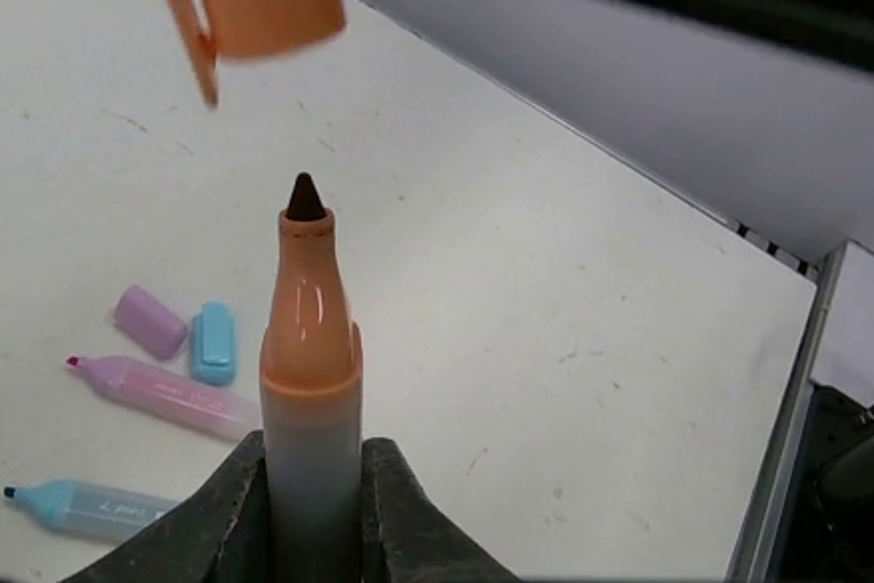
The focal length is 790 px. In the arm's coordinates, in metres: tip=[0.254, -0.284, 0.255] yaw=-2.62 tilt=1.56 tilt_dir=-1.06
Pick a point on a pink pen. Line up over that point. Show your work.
Pink pen: at (192, 404)
Spot straight below the gripper: (323, 454)
Offset right in the picture ≈ -0.021 m
Offset up in the picture ≈ 0.158 m
Picture right, in the arm's axes = (cos(yaw), sin(yaw)) = (cos(-2.62), sin(-2.62)) = (-0.867, -0.498)
Picture up, in the arm's axes = (-sin(yaw), cos(yaw)) = (0.498, -0.867)
Move = offset right × picture right + offset up × picture up = -0.021 × (-0.867, -0.498) + 0.158 × (0.498, -0.867) = (0.097, -0.127) m
Goal = tip + move = (0.254, -0.284) + (0.097, -0.127) = (0.351, -0.411) m
Distance to move = √(0.097² + (-0.127)²) = 0.160 m
Lined up already (within 0.02 m)? 0.160 ≥ 0.02, so no
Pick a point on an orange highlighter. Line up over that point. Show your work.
Orange highlighter: at (312, 350)
Spot straight below the gripper: (323, 454)
Offset right in the picture ≈ -0.012 m
Offset up in the picture ≈ -0.015 m (measured parallel to the ground, though from here the point appears above the landing spot)
Picture right, in the arm's axes = (cos(yaw), sin(yaw)) = (cos(-2.62), sin(-2.62)) = (-0.867, -0.498)
Picture up, in the arm's axes = (-sin(yaw), cos(yaw)) = (0.498, -0.867)
Move = offset right × picture right + offset up × picture up = -0.012 × (-0.867, -0.498) + (-0.015) × (0.498, -0.867) = (0.003, 0.019) m
Goal = tip + move = (0.254, -0.284) + (0.003, 0.019) = (0.257, -0.265) m
Distance to move = √(0.003² + 0.019²) = 0.019 m
Lined up already (within 0.02 m)? 0.019 < 0.02, so yes
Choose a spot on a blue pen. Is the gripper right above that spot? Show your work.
Blue pen: at (68, 508)
Spot straight below the gripper: (323, 454)
Offset right in the picture ≈ -0.070 m
Offset up in the picture ≈ 0.093 m (measured parallel to the ground, though from here the point appears below the landing spot)
Picture right, in the arm's axes = (cos(yaw), sin(yaw)) = (cos(-2.62), sin(-2.62)) = (-0.867, -0.498)
Picture up, in the arm's axes = (-sin(yaw), cos(yaw)) = (0.498, -0.867)
Move = offset right × picture right + offset up × picture up = -0.070 × (-0.867, -0.498) + 0.093 × (0.498, -0.867) = (0.107, -0.046) m
Goal = tip + move = (0.254, -0.284) + (0.107, -0.046) = (0.361, -0.330) m
Distance to move = √(0.107² + (-0.046)²) = 0.116 m
Lined up (within 0.02 m)? 0.116 ≥ 0.02, so no
